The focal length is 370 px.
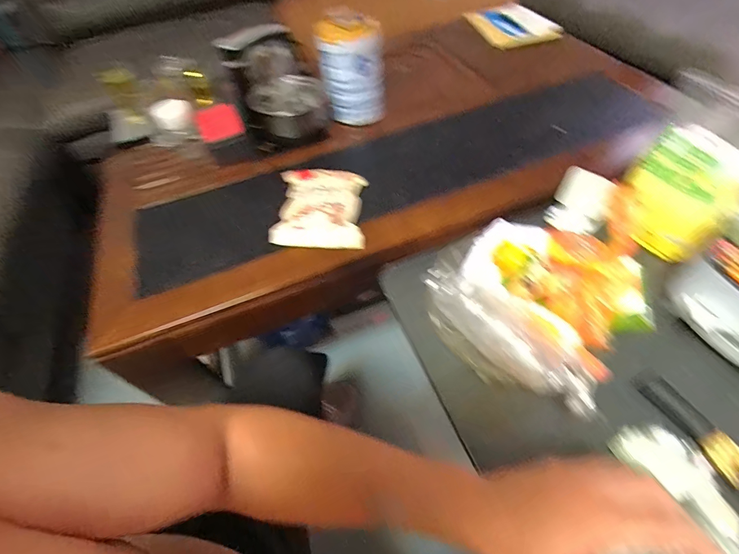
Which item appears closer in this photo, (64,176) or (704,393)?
(704,393)

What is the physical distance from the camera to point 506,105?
85.1cm

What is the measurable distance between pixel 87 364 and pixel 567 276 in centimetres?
71.3

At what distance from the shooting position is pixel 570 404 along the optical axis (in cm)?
39.8

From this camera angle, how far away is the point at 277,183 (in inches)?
31.38

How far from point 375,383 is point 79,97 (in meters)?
1.146

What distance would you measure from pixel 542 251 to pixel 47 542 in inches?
21.63

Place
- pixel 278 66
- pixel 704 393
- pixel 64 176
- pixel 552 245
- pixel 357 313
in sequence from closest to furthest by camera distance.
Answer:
pixel 552 245 → pixel 704 393 → pixel 278 66 → pixel 357 313 → pixel 64 176

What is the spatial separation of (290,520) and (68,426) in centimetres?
19.5

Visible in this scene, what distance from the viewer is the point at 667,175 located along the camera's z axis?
585 millimetres

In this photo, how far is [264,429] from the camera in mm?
330

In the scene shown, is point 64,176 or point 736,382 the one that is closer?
point 736,382

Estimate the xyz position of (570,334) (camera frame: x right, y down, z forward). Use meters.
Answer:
(0.233, 0.067, 0.429)

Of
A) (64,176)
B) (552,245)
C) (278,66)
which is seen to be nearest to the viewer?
(552,245)

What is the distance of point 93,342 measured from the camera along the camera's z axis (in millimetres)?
567

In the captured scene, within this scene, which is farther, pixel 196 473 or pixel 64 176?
pixel 64 176

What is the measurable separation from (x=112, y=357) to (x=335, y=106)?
66.1 centimetres

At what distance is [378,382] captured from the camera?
1.087m

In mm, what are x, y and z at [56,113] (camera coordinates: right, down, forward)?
(-932, -489, 1105)

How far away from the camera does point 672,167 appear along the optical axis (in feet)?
1.900

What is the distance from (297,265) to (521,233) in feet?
1.172

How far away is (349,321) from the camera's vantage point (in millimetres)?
1085

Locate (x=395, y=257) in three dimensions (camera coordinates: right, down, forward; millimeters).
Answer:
(48, -35, 676)
